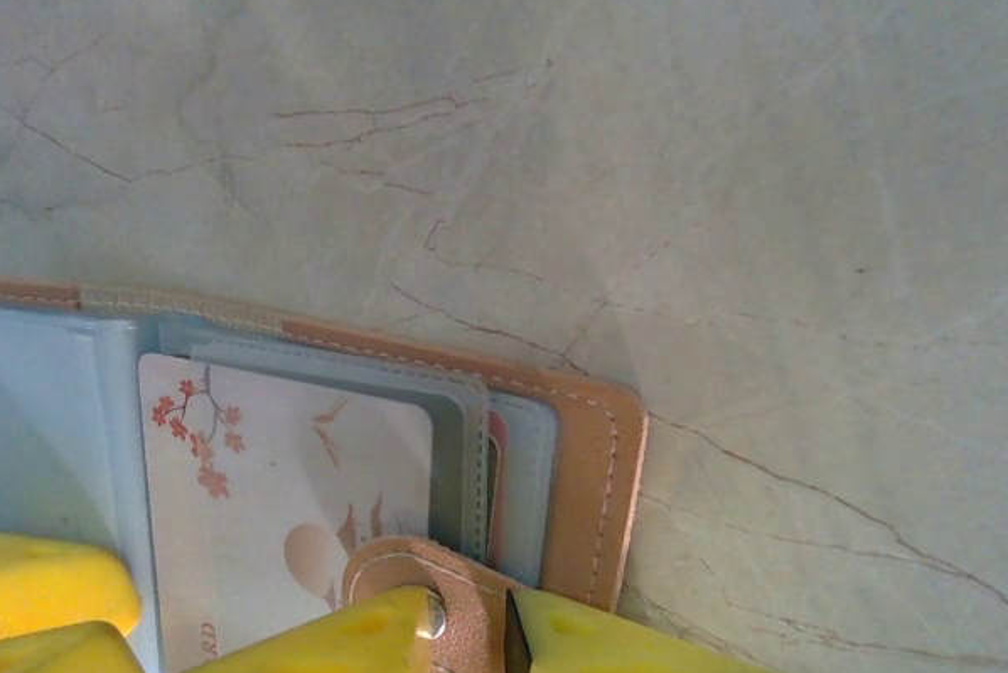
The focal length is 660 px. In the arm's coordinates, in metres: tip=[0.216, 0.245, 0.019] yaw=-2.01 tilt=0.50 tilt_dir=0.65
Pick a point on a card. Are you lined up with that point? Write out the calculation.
Card: at (275, 474)
Where the gripper would land: (472, 620)
Error right in the picture ≈ -0.034 m
Error up in the picture ≈ 0.017 m
Picture right, in the arm's axes = (cos(yaw), sin(yaw)) = (cos(-2.01), sin(-2.01)) = (-0.425, -0.905)
Picture up, in the arm's axes = (-sin(yaw), cos(yaw)) = (0.905, -0.425)
Move = error right · picture right + error up · picture up = -0.034 · (-0.425, -0.905) + 0.017 · (0.905, -0.425) = (0.030, 0.024) m
Goal = tip + move = (0.216, 0.245) + (0.030, 0.024) = (0.246, 0.269) m
Distance to move = √(0.030² + 0.024²) = 0.038 m
Lined up (within 0.02 m)? 0.038 ≥ 0.02, so no
